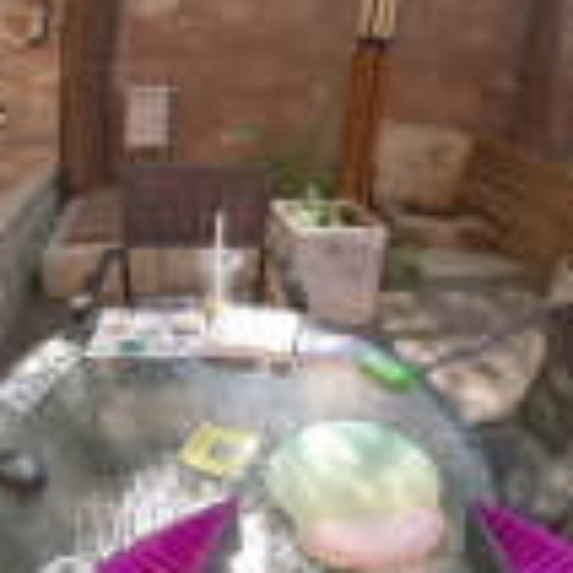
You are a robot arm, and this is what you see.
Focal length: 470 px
Query: How far is the brick wall seen at (235, 29) from where the picture was taken (feet)? Number only.
Result: 10.3
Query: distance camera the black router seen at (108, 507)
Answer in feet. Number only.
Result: can't see any black router
